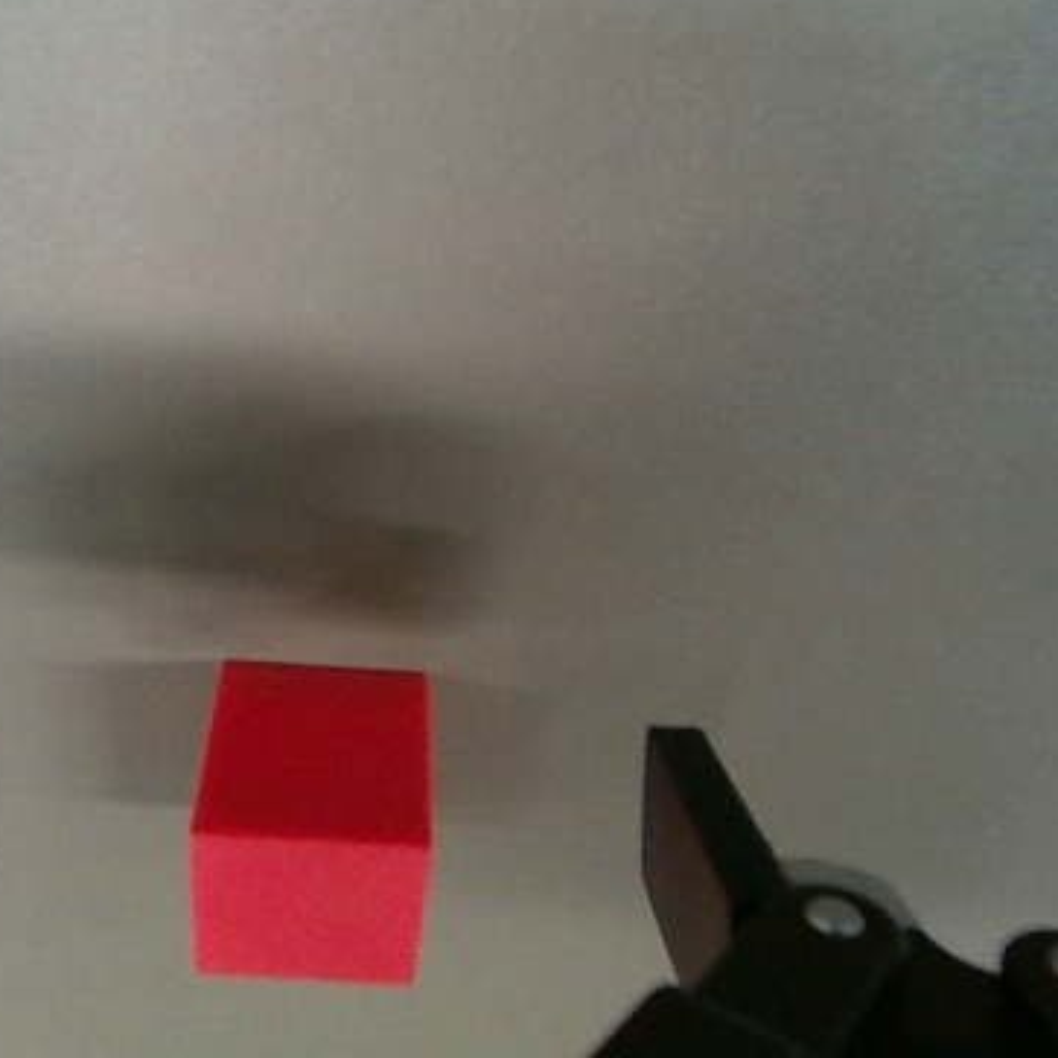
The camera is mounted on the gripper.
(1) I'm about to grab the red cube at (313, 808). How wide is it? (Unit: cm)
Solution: 3.5 cm
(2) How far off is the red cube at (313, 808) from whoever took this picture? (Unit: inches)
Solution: 6.5 in
